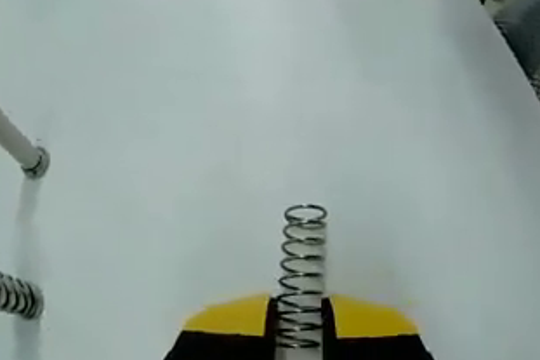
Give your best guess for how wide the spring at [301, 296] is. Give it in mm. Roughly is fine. 15 millimeters
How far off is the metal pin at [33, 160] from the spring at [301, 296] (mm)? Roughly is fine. 136 millimeters
